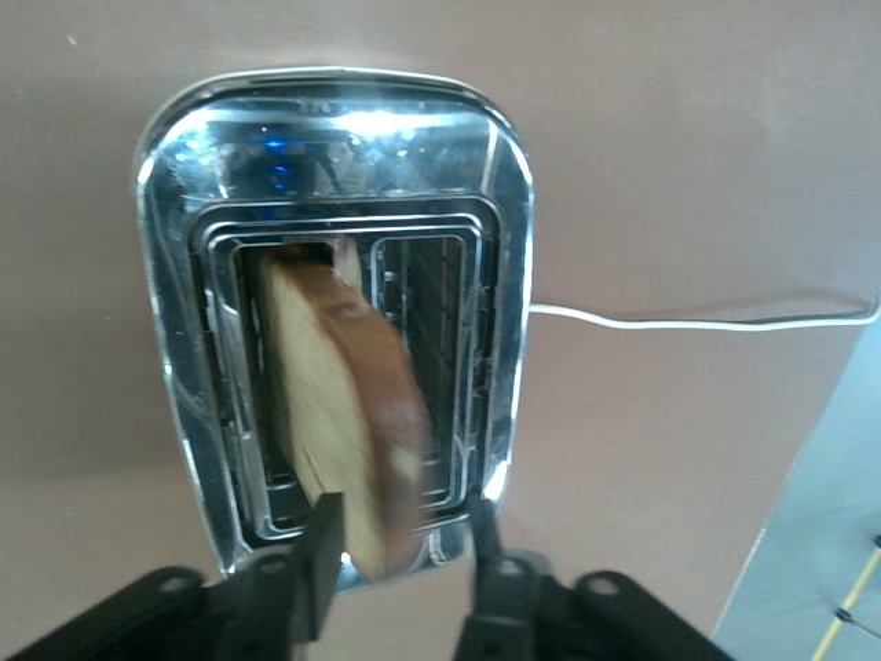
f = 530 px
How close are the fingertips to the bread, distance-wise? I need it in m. 0.039 m
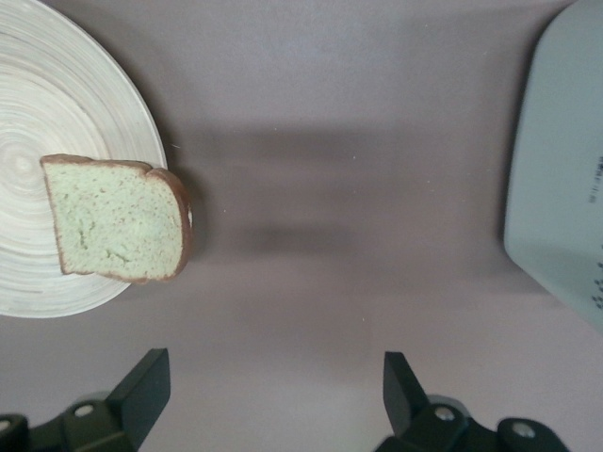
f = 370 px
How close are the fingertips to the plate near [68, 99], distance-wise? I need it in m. 0.312 m
